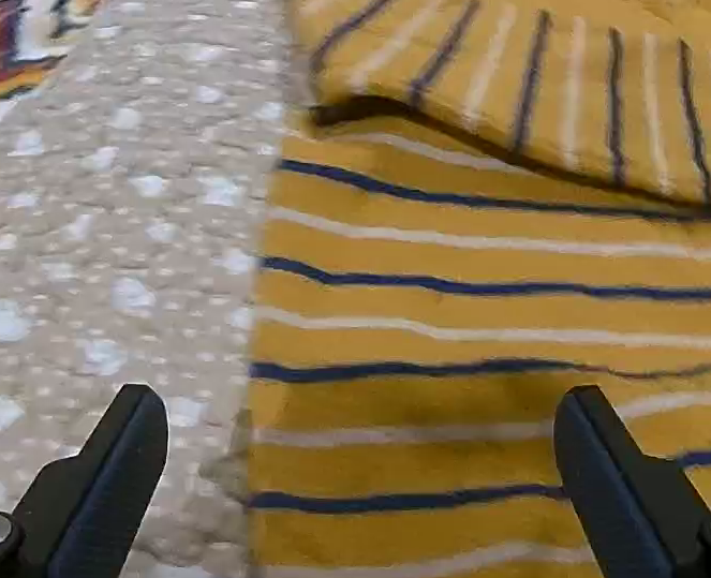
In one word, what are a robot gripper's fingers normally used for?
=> Grasping
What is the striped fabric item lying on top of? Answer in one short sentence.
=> It is lying on a beige surface with white spots.
If I'm looking through this camera, how far away is the beige dotted bedspread at pixel (112, 189) in m? Digits only.
=> 0.246
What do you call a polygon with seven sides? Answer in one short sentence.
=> A polygon with seven sides is called a heptagon.
Is pixel (20, 366) nearer the camera than pixel (3, 207), or is it the reverse?
=> pixel (20, 366)
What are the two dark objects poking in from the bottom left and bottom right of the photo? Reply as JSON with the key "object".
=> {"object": "gripper fingers"}
